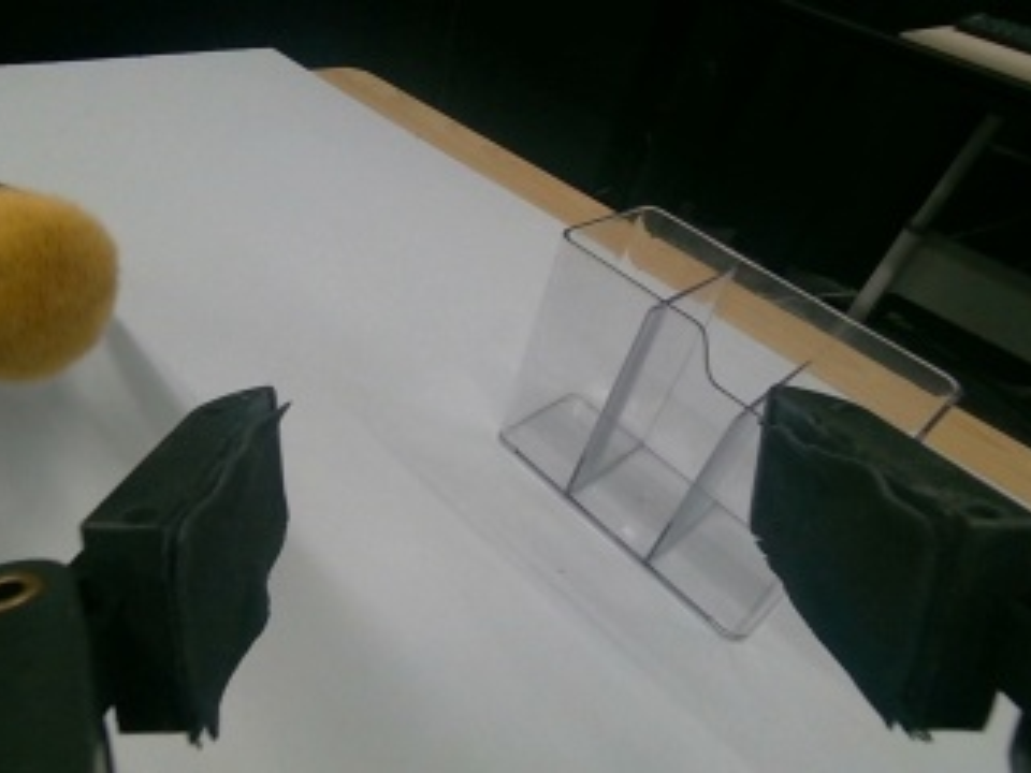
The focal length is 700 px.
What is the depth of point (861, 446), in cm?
7.8
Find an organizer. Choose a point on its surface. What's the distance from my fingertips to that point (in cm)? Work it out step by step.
Where the fingertips would meet: at (511, 440), depth ≈ 11.2 cm
Organizer: at (671, 330), depth ≈ 22.3 cm
Ahead = object depth - fingertip depth = 22.3 - 11.2 = 11.1 cm
Right of the fingertips ≈ 6.0 cm
Down from the fingertips ≈ -2.7 cm
Straight-line distance = √(ahead² + right² + down²) = √(11.1² + 6.0² + (-2.7)²) = 12.9 cm
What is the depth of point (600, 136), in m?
1.448
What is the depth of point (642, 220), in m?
0.271
